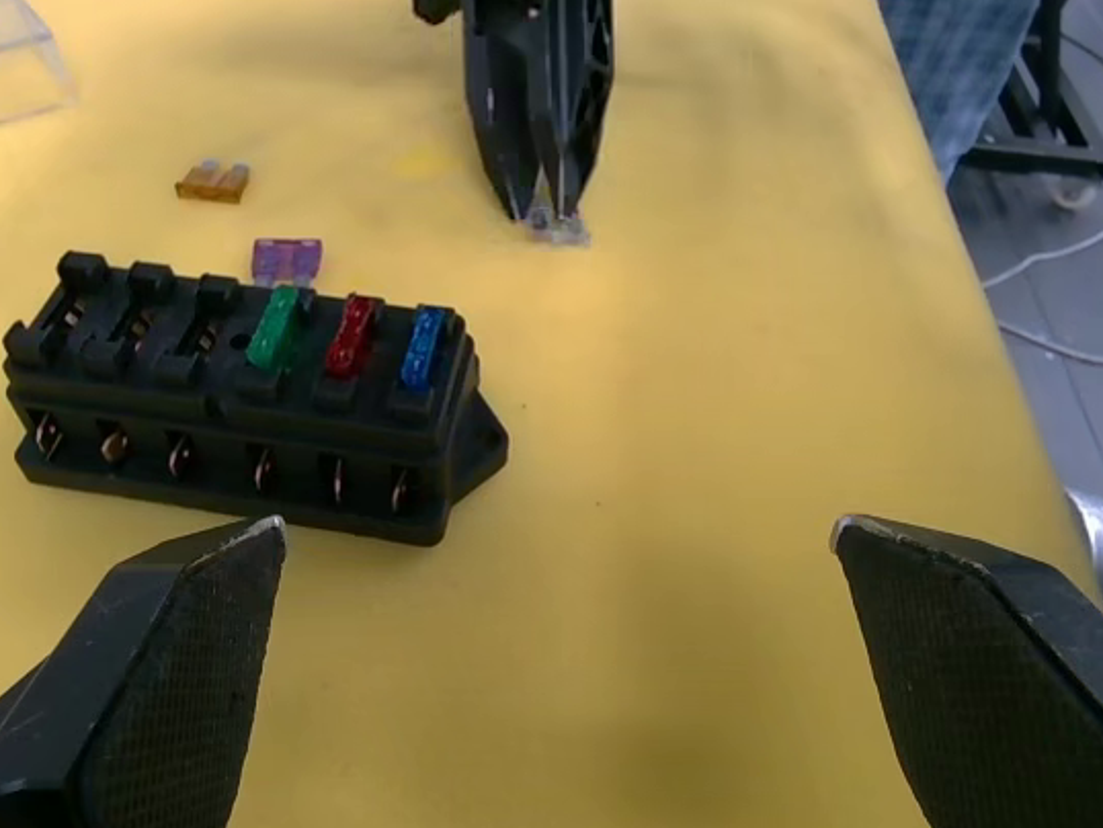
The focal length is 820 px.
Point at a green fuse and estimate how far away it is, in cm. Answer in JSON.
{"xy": [269, 347], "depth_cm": 15.6}
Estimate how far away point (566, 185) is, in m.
0.23
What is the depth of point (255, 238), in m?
0.23
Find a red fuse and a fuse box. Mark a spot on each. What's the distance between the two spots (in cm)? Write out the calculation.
Red fuse: at (351, 343), depth: about 15.6 cm
Fuse box: at (220, 394), depth: about 15.7 cm
Offset in the image plane: about 2.7 cm
Depth offset = 15.7 - 15.6 = 0.1 cm
Total distance = sqrt(offset in the image plane^2 + depth offset^2) = sqrt(2.7^2 + 0.1^2) = 2.7 cm
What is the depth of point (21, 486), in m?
0.18
